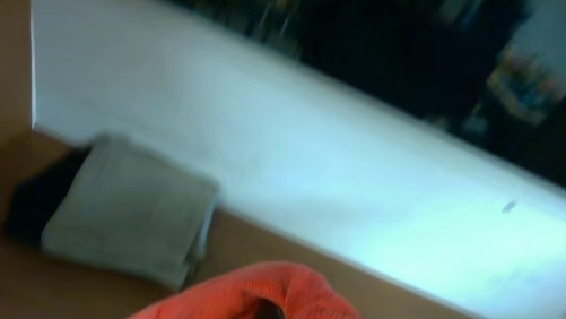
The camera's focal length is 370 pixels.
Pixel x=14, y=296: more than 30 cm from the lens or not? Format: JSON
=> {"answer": true}
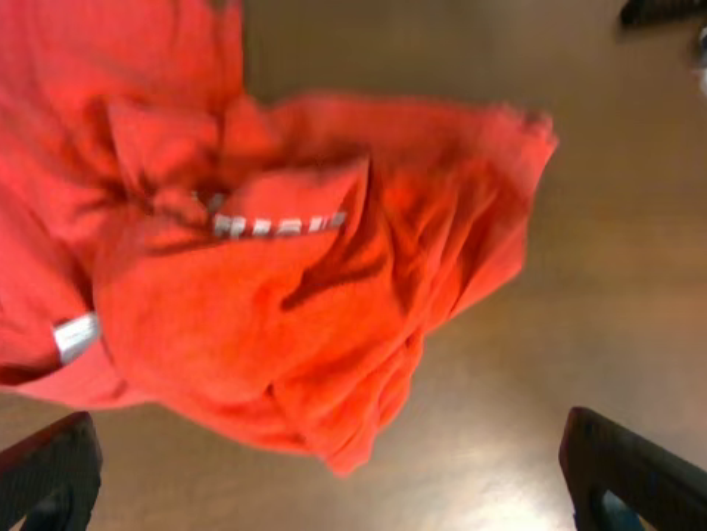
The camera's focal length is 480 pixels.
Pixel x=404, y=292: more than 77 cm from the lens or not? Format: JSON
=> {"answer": false}
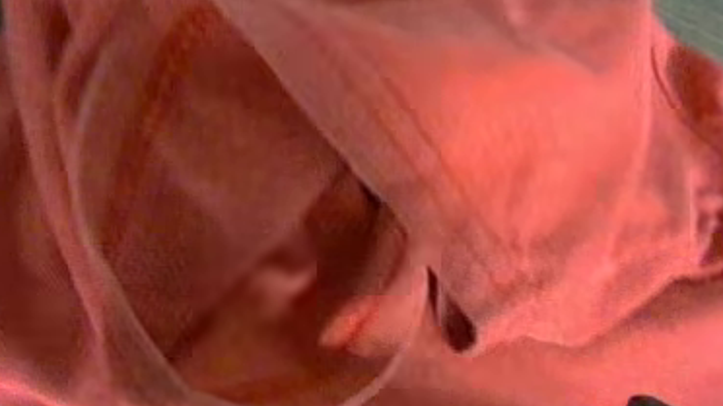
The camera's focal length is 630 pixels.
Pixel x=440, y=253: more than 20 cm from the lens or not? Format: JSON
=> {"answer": false}
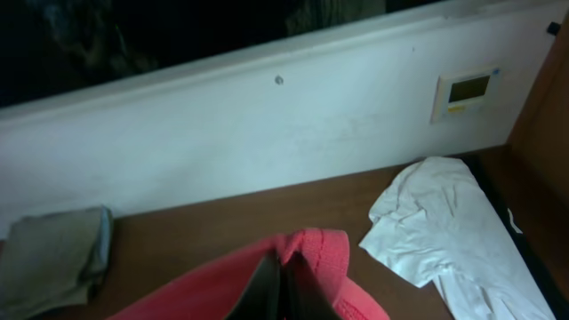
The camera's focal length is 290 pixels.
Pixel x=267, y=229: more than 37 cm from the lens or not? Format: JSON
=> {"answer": true}
